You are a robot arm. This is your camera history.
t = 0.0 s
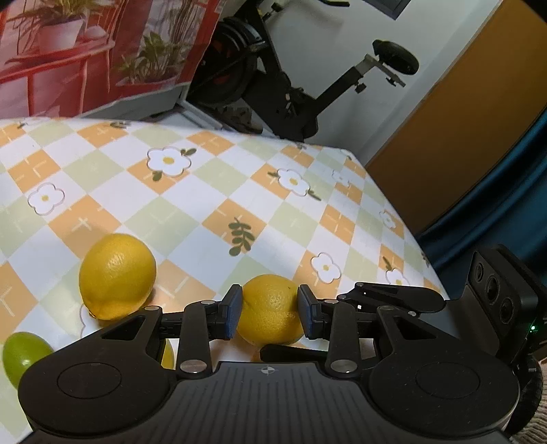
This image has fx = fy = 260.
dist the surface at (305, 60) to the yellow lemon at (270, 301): 1.332 meters
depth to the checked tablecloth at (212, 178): 0.302 meters
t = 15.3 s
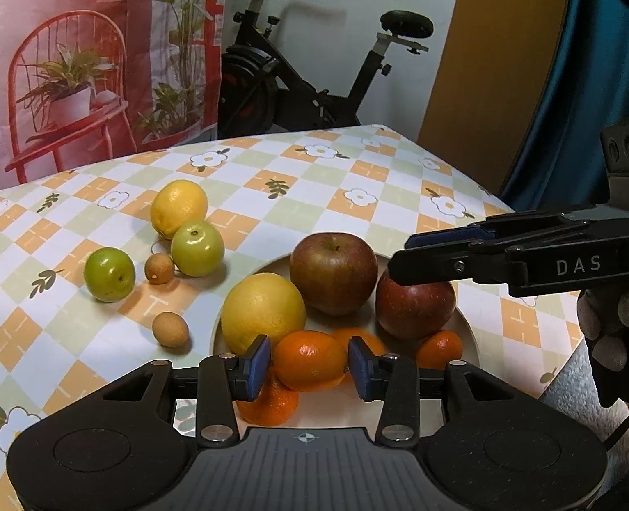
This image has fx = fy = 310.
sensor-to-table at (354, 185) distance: 0.411 meters
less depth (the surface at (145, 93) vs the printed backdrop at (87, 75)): the printed backdrop at (87, 75)
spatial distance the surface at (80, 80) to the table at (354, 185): 0.808 meters
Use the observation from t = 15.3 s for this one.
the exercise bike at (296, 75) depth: 1.132 meters
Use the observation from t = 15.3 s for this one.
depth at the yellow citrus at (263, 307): 0.177 meters
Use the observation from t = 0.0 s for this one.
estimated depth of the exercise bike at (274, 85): 1.012 meters
